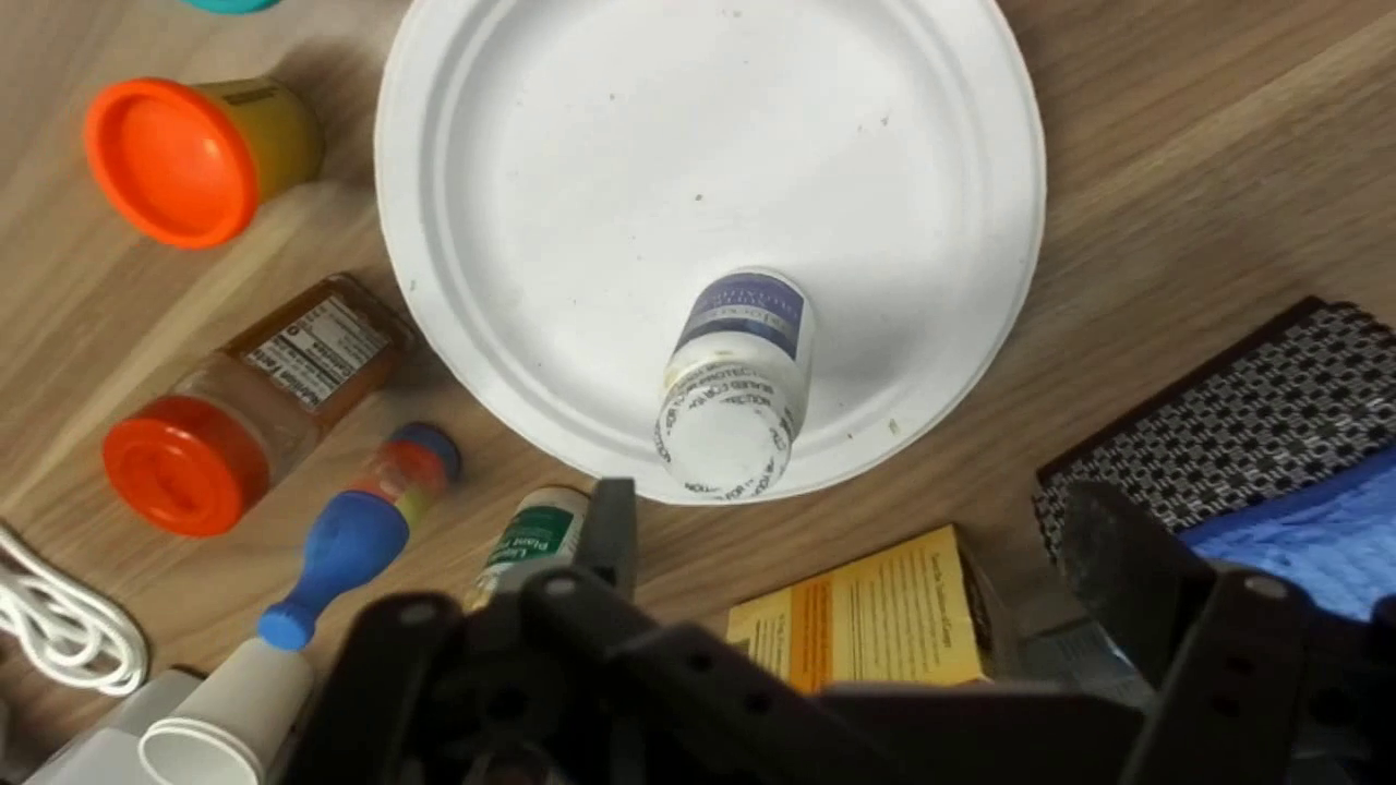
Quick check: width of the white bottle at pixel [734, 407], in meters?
0.043m
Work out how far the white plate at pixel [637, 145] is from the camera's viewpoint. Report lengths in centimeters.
27.3cm
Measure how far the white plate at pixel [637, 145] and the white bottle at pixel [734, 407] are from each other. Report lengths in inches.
4.2in
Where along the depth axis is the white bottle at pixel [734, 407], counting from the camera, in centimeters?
22.2cm
